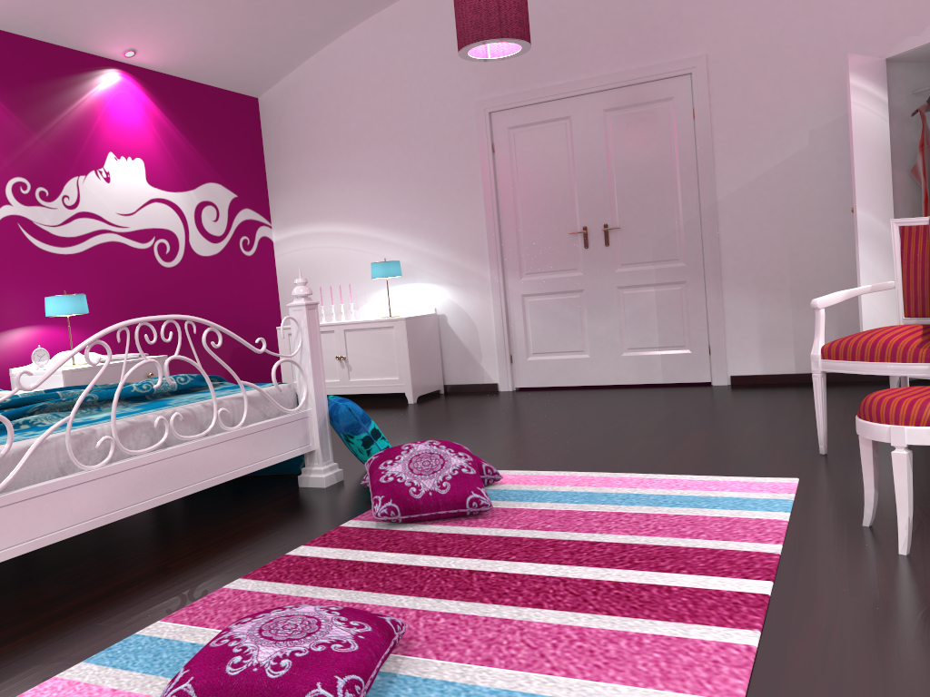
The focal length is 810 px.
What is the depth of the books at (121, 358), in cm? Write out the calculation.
Edges: (98, 360), (139, 357)
Real size ~ 25.0 cm
Apparent size = sqrt((139 - 98)**2 + (360 - 357)**2) = 41 px
Distance = focal length * real size / apparent size = 810 * 25.0 / 41 = 493.9 cm
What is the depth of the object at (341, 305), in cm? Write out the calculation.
Edges: (332, 287), (332, 322)
Real size ~ 27.4 cm
Apparent size = 322 - 287 = 35 px
Distance = focal length * real size / apparent size = 810 * 27.4 / 35 = 634.1 cm
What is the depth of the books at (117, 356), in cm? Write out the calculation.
Edges: (92, 355), (149, 355)
Real size ~ 34.4 cm
Apparent size = 149 - 92 = 57 px
Distance = focal length * real size / apparent size = 810 * 34.4 / 57 = 488.8 cm
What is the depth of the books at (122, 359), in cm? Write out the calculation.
Edges: (98, 360), (140, 357)
Real size ~ 25.5 cm
Apparent size = sqrt((140 - 98)**2 + (360 - 357)**2) = 42 px
Distance = focal length * real size / apparent size = 810 * 25.5 / 42 = 491.8 cm
